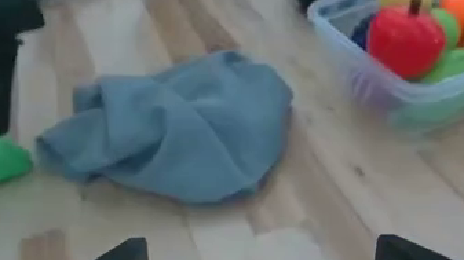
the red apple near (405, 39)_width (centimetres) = 5.8
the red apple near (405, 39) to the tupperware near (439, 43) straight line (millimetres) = 29
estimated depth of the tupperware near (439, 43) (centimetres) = 33.6
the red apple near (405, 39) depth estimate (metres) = 0.332
